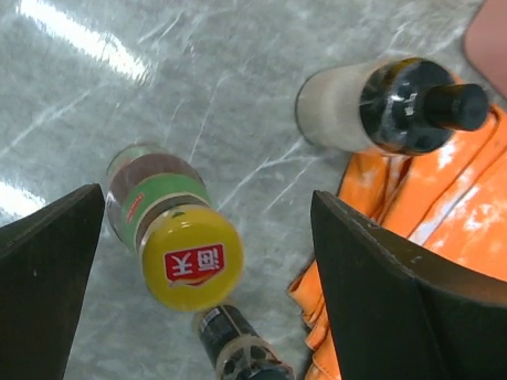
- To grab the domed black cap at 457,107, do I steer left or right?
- Right.
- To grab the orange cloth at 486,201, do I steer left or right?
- Right.
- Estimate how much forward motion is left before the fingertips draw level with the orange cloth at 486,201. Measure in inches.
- Approx. 4.6 in.
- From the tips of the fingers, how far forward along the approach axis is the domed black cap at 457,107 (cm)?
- Approx. 7.4 cm.
